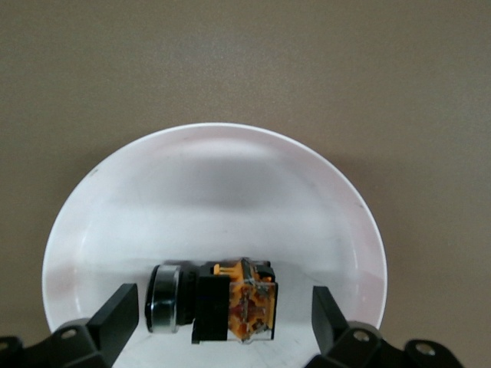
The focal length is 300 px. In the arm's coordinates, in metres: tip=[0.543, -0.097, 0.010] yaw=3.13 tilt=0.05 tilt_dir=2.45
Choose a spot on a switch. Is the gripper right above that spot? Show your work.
Switch: at (230, 308)
Going straight down, the gripper lands at: (227, 293)
Offset right in the picture ≈ 0.001 m
Offset up in the picture ≈ -0.002 m
Picture right, in the arm's axes = (cos(yaw), sin(yaw)) = (cos(3.13), sin(3.13)) = (-1.000, 0.012)
Picture up, in the arm's axes = (-sin(yaw), cos(yaw)) = (-0.012, -1.000)
Move = offset right * picture right + offset up * picture up = 0.001 * (-1.000, 0.012) + (-0.002) * (-0.012, -1.000) = (-0.001, 0.002) m
New position = tip + move = (0.543, -0.097) + (-0.001, 0.002) = (0.542, -0.095) m
Distance to move = sqrt((-0.001)^2 + 0.002^2) = 0.002 m
Lined up (within 0.02 m)? 0.002 < 0.02, so yes
